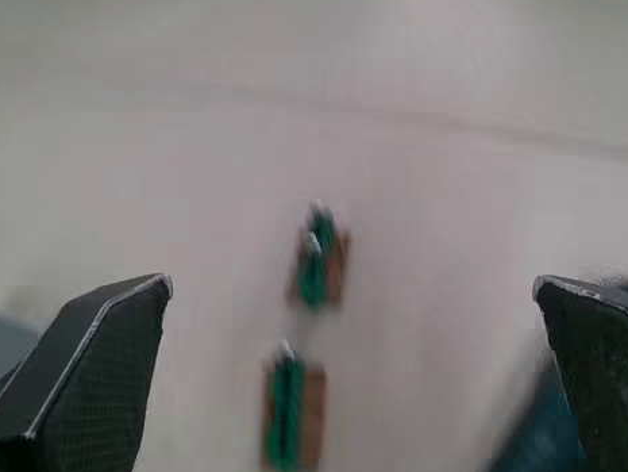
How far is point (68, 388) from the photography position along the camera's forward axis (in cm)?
6.3

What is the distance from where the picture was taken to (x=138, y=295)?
8.5 centimetres

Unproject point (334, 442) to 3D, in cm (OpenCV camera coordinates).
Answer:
(0.8, 8.1, 20.3)

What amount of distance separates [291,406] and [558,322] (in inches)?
5.56

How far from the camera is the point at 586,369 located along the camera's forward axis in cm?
8.3

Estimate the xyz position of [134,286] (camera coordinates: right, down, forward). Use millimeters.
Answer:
(-30, 8, 88)

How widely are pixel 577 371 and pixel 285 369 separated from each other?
15.2cm

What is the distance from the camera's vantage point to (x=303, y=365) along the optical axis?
22.3 cm

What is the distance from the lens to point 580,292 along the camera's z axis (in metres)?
0.086

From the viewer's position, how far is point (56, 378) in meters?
0.063

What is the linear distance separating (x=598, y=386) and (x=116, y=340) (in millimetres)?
73

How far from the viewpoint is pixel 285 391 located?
0.218m

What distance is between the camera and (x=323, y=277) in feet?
0.805

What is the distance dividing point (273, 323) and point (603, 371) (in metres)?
0.171

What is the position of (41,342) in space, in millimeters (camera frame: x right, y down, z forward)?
(-36, 14, 69)

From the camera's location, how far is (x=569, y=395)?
0.290ft

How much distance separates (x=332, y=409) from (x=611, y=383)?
14.8 centimetres
